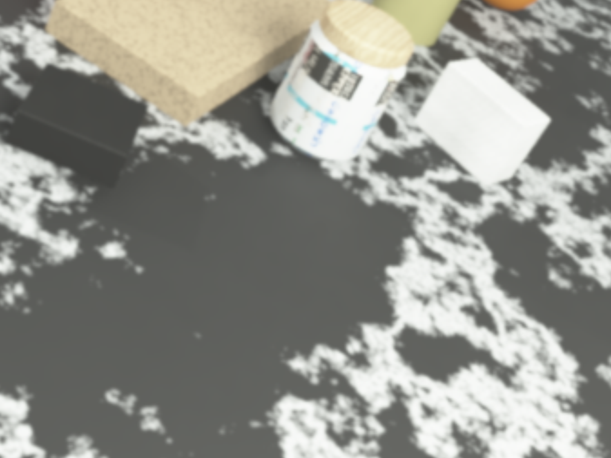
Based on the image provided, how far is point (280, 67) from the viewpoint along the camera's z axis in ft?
2.743

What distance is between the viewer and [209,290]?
23.63 inches

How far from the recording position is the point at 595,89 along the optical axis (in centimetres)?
108.9

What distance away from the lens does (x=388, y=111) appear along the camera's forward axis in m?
0.859

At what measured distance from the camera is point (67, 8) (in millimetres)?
713
